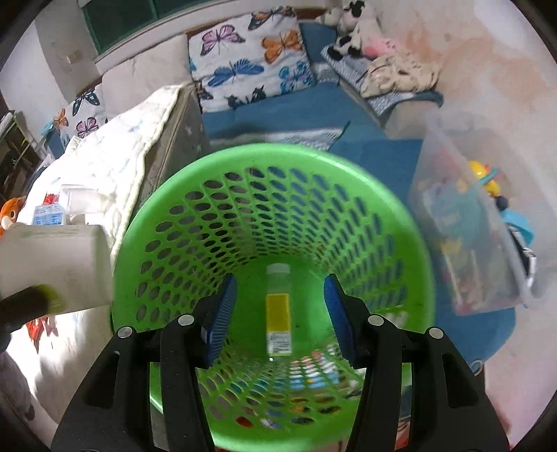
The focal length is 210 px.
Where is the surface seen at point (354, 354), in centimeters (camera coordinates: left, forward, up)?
(-2.7, 6.3, -4.7)

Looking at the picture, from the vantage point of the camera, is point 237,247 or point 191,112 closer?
point 237,247

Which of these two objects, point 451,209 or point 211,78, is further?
point 211,78

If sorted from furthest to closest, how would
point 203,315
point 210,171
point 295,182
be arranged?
point 295,182 → point 210,171 → point 203,315

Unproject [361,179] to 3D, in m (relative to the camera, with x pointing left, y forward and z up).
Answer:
(-0.072, 0.177, 0.040)

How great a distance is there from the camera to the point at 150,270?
0.18 m

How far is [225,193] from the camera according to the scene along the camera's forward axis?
23.2 centimetres

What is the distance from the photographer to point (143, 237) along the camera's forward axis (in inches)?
6.90

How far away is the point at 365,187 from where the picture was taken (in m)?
0.18

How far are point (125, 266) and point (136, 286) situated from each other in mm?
21

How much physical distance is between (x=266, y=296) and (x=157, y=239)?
177mm

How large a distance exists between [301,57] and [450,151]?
0.90 metres

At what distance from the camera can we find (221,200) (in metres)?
0.24

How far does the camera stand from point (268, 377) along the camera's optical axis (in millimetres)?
218

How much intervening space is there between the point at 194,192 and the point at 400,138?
0.71m

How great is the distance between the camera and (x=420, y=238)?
0.15 m

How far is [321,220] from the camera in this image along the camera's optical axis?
259mm
